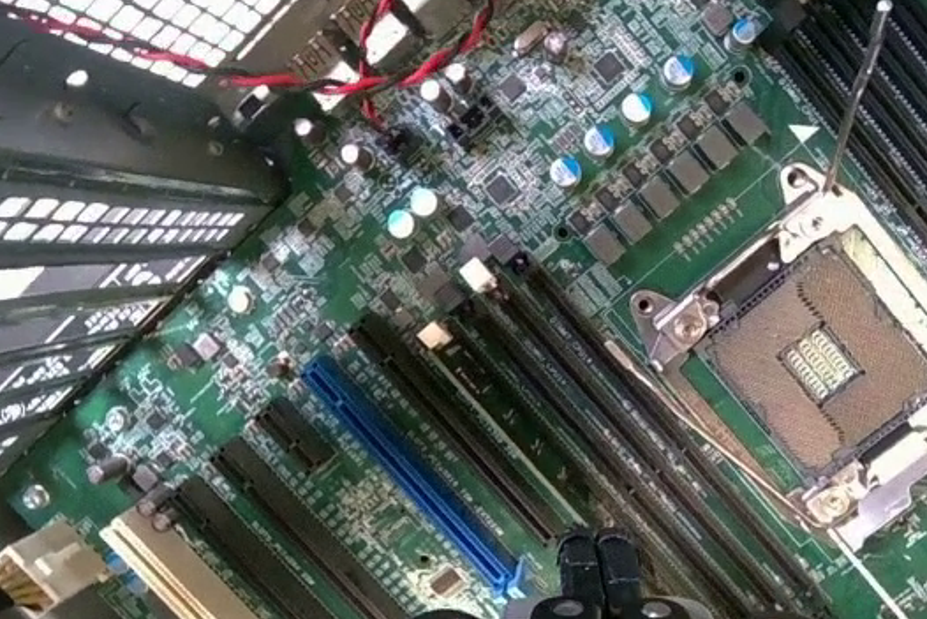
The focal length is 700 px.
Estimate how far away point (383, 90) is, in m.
0.20
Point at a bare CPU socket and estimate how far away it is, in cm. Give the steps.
Location: (827, 362)
Opposite edges: (764, 292), (882, 430)
Size in pixels = √((882 − 764)² + (430 − 292)²) = 182 px
Actual size ≈ 5.5 cm
Distance = focal length × actual size ÷ size in pixels = 700 × 5.5 ÷ 182 = 21.2 cm
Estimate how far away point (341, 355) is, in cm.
21.6
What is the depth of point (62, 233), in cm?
13.6
